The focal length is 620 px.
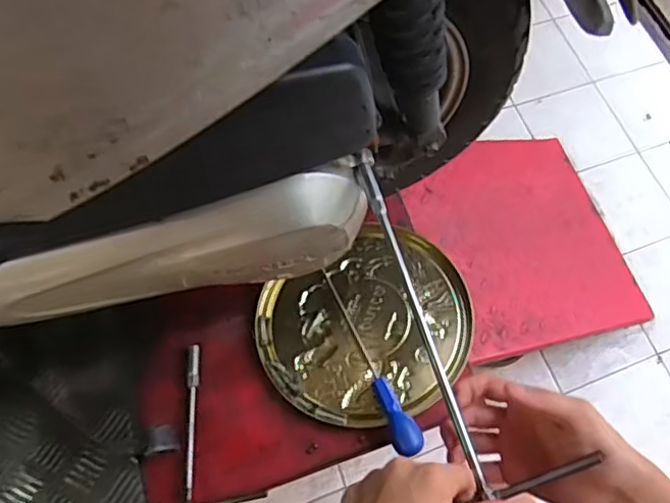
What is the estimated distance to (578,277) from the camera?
1.082 meters

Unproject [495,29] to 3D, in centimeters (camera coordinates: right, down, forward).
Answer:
(15.2, -21.0, 56.8)

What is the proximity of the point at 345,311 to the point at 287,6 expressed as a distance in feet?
1.728

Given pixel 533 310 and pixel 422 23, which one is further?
pixel 533 310

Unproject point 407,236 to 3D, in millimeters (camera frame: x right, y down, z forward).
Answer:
(99, -20, 819)

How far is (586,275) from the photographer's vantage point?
3.581 ft

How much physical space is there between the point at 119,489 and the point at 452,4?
610mm

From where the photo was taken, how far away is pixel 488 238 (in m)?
1.062

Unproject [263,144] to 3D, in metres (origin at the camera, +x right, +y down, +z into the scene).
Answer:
(-0.047, -0.074, 0.441)

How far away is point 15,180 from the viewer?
31.7 cm

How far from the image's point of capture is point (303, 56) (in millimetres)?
335

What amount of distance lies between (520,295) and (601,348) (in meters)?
0.210

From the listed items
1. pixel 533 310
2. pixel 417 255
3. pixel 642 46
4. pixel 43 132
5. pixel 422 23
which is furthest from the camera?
pixel 642 46

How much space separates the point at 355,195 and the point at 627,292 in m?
0.786

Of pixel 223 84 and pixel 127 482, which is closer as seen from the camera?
pixel 223 84

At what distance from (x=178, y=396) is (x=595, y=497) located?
48.6 cm

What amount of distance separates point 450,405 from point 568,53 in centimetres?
112.0

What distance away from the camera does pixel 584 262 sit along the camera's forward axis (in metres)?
1.106

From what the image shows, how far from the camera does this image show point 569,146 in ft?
4.175

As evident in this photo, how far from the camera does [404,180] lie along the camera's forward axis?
0.745 m

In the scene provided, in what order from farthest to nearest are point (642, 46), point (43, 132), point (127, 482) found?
point (642, 46), point (127, 482), point (43, 132)

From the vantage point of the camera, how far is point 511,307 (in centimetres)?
98.6

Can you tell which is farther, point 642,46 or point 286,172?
point 642,46
